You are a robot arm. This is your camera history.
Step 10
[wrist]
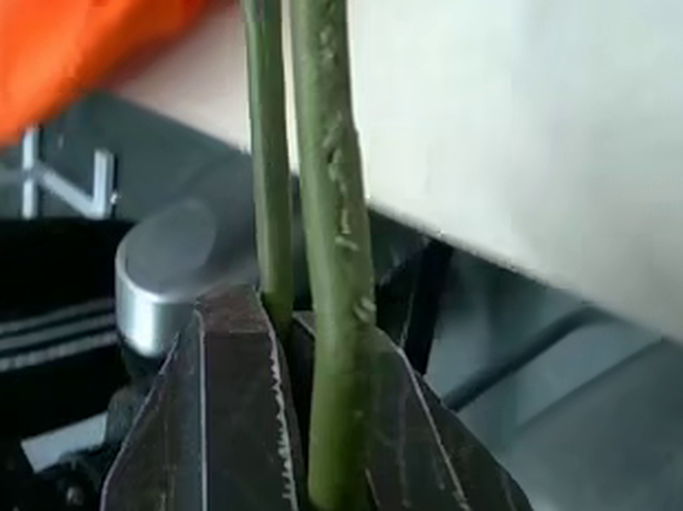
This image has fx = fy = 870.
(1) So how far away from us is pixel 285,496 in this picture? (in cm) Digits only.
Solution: 6.0
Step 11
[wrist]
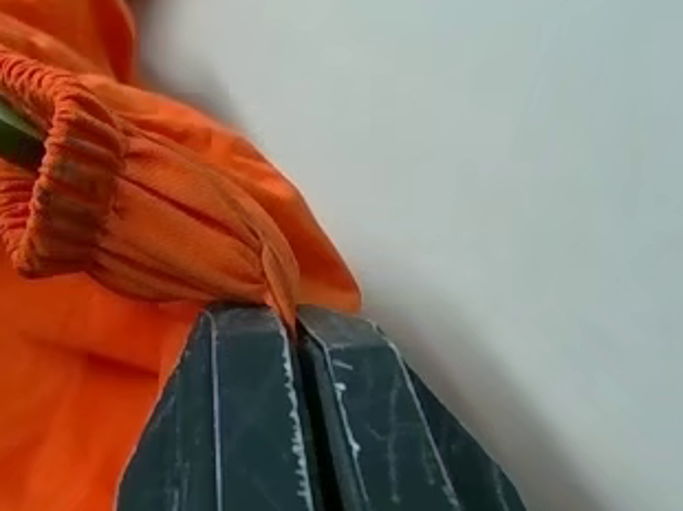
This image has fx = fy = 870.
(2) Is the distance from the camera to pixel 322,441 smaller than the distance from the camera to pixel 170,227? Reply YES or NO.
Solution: YES.
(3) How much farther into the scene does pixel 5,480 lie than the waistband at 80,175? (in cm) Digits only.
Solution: 10.1
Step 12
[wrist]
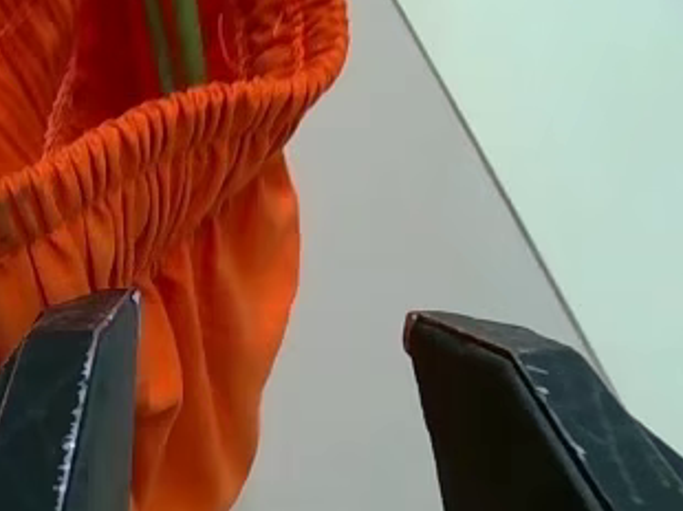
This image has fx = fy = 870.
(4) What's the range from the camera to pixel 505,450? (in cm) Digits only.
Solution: 8.0
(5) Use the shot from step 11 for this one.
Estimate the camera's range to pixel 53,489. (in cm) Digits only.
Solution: 18.9
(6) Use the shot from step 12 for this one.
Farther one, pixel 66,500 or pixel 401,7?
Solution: pixel 401,7
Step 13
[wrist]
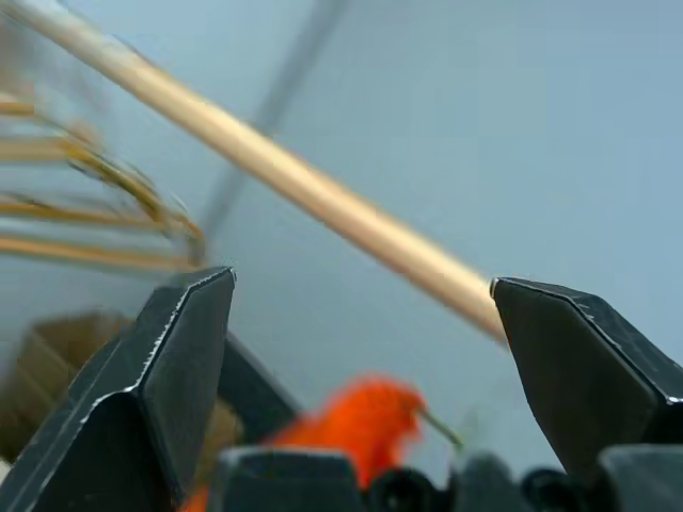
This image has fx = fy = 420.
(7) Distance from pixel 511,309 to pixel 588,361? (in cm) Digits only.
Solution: 2.8
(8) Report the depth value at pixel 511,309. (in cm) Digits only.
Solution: 9.7
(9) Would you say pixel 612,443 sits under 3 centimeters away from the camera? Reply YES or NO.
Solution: NO.
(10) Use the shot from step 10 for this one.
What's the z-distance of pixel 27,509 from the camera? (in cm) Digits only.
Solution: 31.4
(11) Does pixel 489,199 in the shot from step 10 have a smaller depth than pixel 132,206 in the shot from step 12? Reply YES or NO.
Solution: NO.
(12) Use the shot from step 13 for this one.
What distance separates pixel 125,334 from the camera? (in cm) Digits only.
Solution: 6.7
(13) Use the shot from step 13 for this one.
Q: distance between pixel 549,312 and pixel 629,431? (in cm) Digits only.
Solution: 2.5
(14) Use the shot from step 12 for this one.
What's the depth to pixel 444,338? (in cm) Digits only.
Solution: 9.7
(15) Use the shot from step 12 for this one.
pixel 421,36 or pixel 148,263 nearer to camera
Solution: pixel 148,263
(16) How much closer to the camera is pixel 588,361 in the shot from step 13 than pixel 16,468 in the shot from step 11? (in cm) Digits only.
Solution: 12.8
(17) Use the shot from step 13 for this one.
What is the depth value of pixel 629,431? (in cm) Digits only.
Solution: 6.3
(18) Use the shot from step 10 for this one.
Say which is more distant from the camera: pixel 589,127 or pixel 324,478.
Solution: pixel 589,127
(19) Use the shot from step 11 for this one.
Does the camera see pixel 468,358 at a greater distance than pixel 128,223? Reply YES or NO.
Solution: YES.
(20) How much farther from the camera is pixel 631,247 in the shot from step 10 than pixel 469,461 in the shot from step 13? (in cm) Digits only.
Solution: 6.9
